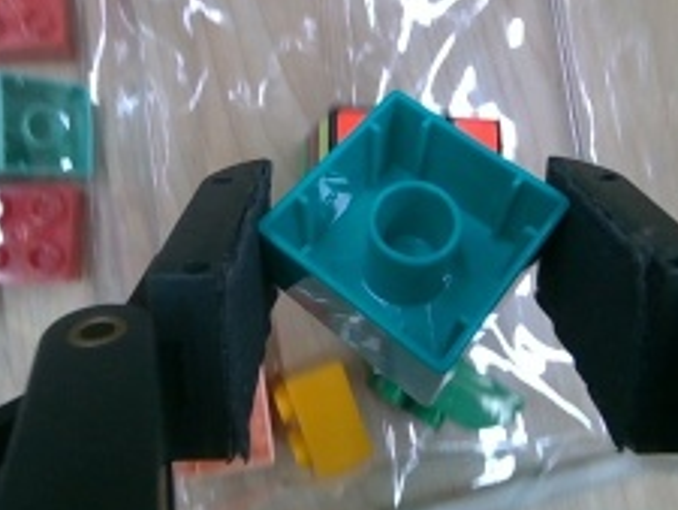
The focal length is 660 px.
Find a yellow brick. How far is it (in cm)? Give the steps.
Location: (329, 414)
Edge pixels: (304, 372), (339, 475)
Size in the image = √((339 − 304)² + (475 − 372)²) = 109 px
Physical size ≈ 3.3 cm
Depth = focal length × physical size / size in the image = 660 × 3.3 / 109 = 20.0 cm
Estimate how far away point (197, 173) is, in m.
0.24
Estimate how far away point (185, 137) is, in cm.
24.2
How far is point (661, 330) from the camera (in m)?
0.07
